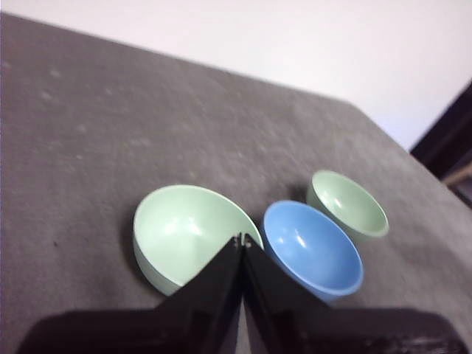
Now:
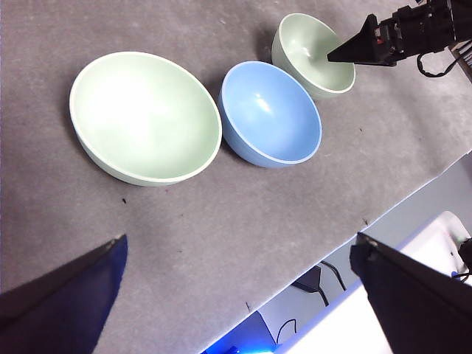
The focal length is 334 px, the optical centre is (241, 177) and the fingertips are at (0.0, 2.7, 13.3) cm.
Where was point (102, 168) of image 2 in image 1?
[150, 281]
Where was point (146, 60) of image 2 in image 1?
[200, 192]
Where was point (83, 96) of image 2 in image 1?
[145, 217]
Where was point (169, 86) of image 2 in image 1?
[217, 216]
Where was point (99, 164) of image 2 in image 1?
[149, 274]
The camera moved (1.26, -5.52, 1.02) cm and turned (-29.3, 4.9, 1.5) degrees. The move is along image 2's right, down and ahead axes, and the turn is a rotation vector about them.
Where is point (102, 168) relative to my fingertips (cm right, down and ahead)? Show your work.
In image 1: (150, 281)
Lens distortion: small
Without the rotation = (150, 281) rotated by (29.3, -4.9, -1.5) degrees = (121, 109)
Parallax in y = 109 - 168 = -59 px
Pixels from centre = 109 - 177 = -68 px
Depth = (focal length * move down - pixels from centre * move ahead) / parallax = (334 * (-5.52) - (-68) * 1.02) / (-59) = (-1843.68 - (-69.36)) / (-59) = -1774.32 / (-59) = 30.1 cm
Right of the camera = (x - centre x) * depth / focal length = (102 - 241) * 30.1 / 334 = -12.5 cm
Down from the camera = (y - centre y) * depth / focal length = (168 - 177) * 30.1 / 334 = -0.8 cm
Offset = (right, down, depth) - fingertips = (-12.5, -0.8, 30.1) - (0.0, 2.7, 13.3) = (-12.5, -3.5, 16.8) cm
Is that point where the fingertips would close? no
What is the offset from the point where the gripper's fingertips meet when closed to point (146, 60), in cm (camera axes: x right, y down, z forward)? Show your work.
In image 1: (200, 192)
Lens distortion: small
Without the rotation = (200, 192) rotated by (29.3, -4.9, -1.5) degrees = (161, 9)
Parallax in y = 9 - 60 = -51 px
Pixels from centre = 9 - 177 = -168 px
Depth = (focal length * move down - pixels from centre * move ahead) / parallax = (334 * (-5.52) - (-168) * 1.02) / (-51) = (-1843.68 - (-171.36)) / (-51) = -1672.32 / (-51) = 32.8 cm
Right of the camera = (x - centre x) * depth / focal length = (146 - 241) * 32.8 / 334 = -9.3 cm
Down from the camera = (y - centre y) * depth / focal length = (60 - 177) * 32.8 / 334 = -11.5 cm
Offset = (right, down, depth) - fingertips = (-9.3, -11.5, 32.8) - (0.0, 2.7, 13.3) = (-9.3, -14.2, 19.5) cm
Is that point where the fingertips would close? no
